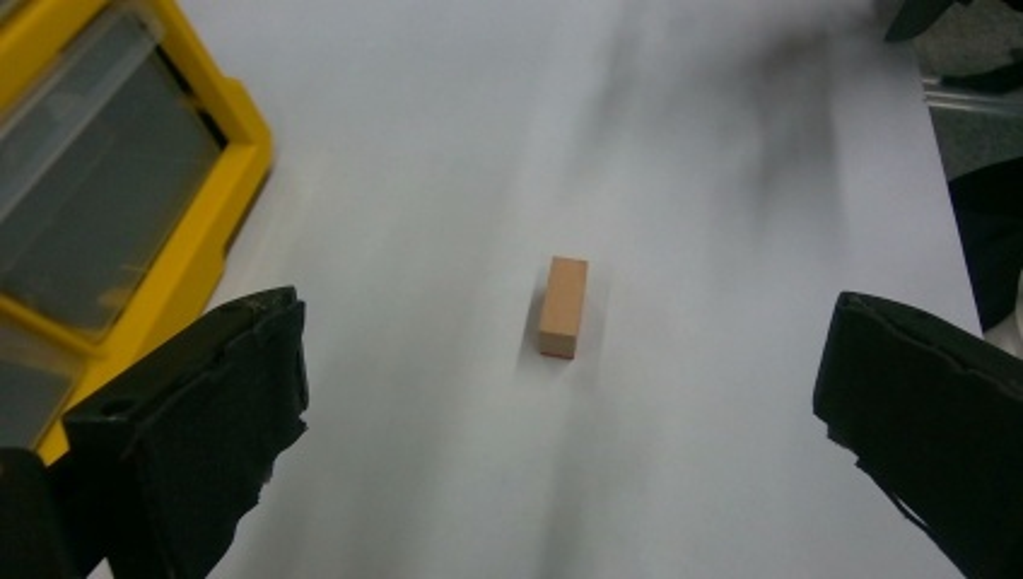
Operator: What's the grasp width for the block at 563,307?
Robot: 0.018 m
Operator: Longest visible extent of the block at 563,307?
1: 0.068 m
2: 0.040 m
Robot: 2
